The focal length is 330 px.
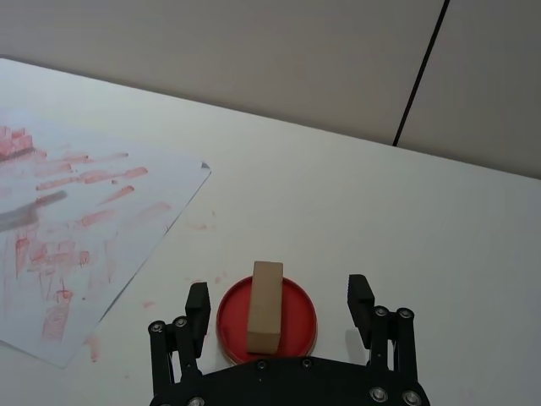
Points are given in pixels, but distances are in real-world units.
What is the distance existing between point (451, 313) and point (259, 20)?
0.333 metres

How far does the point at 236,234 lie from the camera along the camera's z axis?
10.99 inches

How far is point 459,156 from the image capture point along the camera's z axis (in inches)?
15.11

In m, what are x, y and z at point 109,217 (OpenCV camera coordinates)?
(-0.138, 0.012, 0.280)

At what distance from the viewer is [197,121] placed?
0.392 metres

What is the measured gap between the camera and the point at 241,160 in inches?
13.69

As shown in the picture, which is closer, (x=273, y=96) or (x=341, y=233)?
(x=341, y=233)

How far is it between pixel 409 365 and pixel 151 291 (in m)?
0.173

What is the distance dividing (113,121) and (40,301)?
22.7cm

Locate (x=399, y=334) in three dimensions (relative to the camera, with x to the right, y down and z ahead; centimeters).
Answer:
(5.6, 5.8, 14.6)

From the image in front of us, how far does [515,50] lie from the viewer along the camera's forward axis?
31.0 cm

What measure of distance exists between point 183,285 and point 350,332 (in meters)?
0.121

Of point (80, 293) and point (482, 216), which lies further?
point (482, 216)

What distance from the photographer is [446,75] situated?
1.109 ft

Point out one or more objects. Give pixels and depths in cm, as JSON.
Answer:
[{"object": "stamp", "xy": [265, 307], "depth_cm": 19.2}]

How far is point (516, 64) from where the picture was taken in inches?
12.46

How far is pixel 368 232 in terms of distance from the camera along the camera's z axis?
292 millimetres
